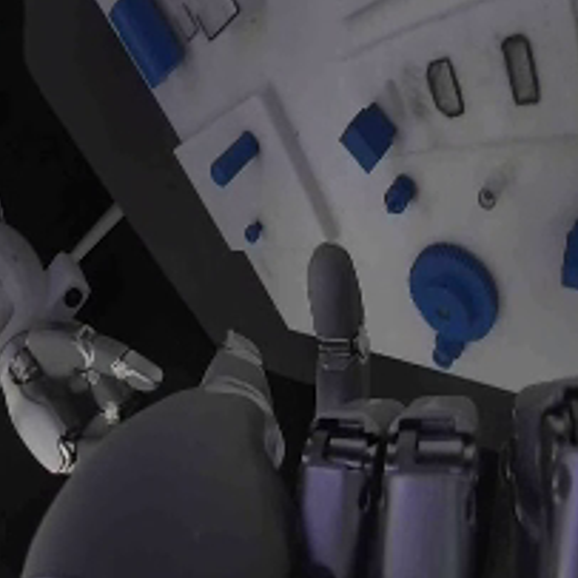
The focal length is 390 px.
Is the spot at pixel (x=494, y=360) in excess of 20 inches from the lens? nope
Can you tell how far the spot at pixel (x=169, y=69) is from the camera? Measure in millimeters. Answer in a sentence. The distance between the lens and the spot at pixel (x=169, y=69) is 274 millimeters.
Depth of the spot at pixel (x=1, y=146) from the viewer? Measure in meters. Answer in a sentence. The spot at pixel (x=1, y=146) is at a depth of 1.088 meters.
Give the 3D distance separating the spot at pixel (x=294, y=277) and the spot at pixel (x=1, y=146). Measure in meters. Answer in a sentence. The distance from the spot at pixel (x=294, y=277) to the spot at pixel (x=1, y=146) is 1.271 meters.
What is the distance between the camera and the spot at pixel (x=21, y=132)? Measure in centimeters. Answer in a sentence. The distance from the camera to the spot at pixel (x=21, y=132) is 112.0 centimeters.
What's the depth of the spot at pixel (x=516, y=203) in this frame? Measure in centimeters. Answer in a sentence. The distance from the camera to the spot at pixel (x=516, y=203) is 18.1 centimeters.
